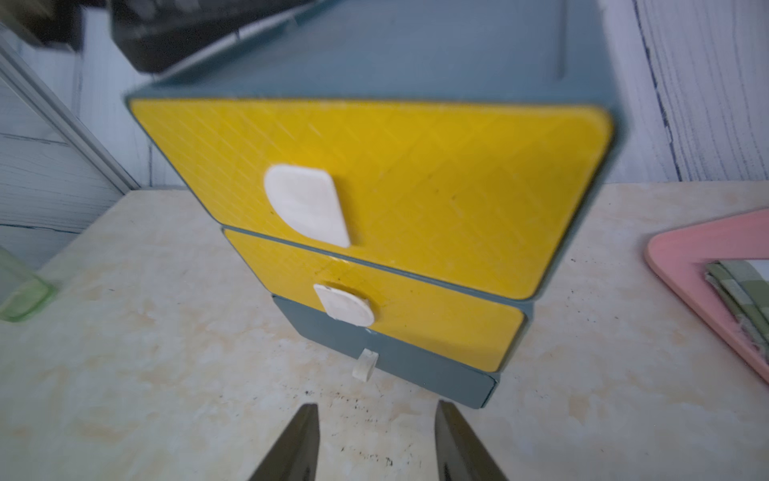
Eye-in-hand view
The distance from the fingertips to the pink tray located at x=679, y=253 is 0.36 metres.
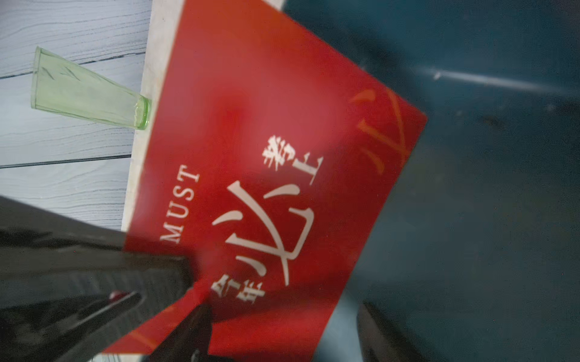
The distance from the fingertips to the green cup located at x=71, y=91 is 0.42 metres.
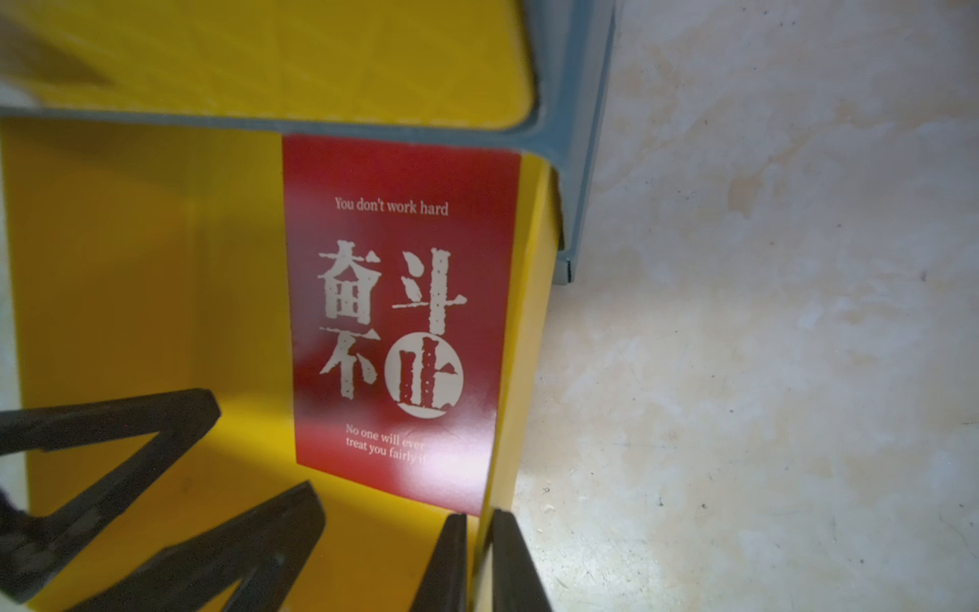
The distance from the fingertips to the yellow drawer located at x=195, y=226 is 0.19 metres.
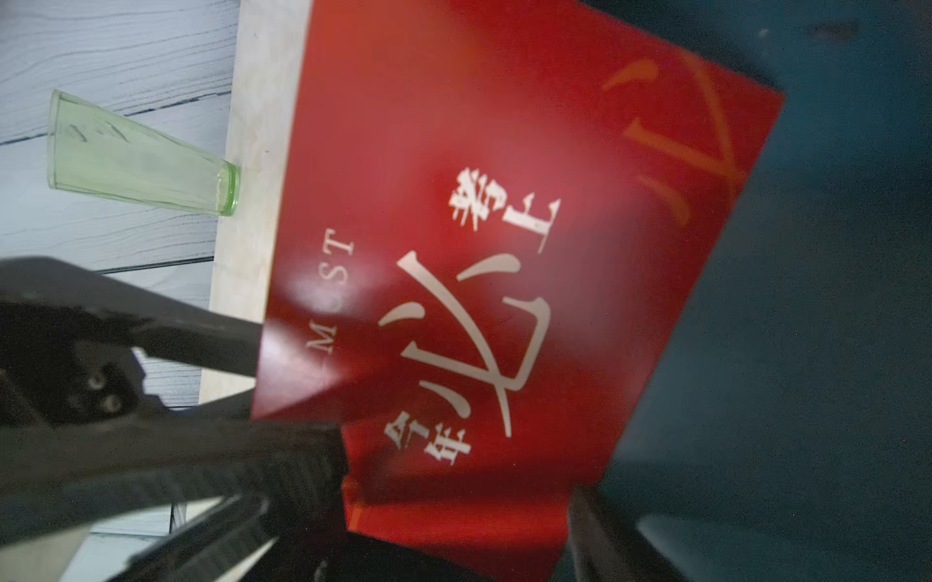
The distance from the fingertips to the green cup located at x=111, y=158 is 0.42 metres.
